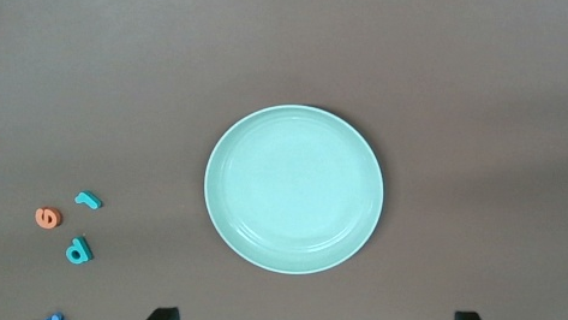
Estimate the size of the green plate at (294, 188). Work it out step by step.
Actual span ≈ 20.0 cm
Edges: (204, 189), (383, 189)
Apparent span = 383 − 204 = 179 px
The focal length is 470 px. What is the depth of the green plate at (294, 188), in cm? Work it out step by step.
Depth = focal length × actual span ÷ apparent span = 470 × 20.0 ÷ 179 = 52.5 cm
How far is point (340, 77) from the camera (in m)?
0.508
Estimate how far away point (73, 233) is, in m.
0.566
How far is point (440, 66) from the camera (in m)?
0.502
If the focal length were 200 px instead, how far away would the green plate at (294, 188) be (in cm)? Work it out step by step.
Depth = focal length × actual span ÷ apparent span = 200 × 20.0 ÷ 179 = 22.3 cm
